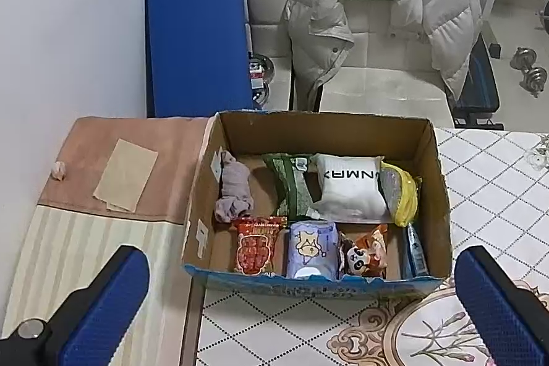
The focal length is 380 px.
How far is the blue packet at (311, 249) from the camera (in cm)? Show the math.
Physical span ≈ 7.1 cm
Edges: (287, 249), (338, 251)
Span in the image = √((338 - 287)² + (251 - 249)²) = 51 px
Depth = focal length × physical span / span in the image = 380 × 7.1 / 51 = 52.9 cm
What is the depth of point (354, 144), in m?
0.602
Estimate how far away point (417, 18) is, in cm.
102.2
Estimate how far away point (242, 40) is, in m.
1.043
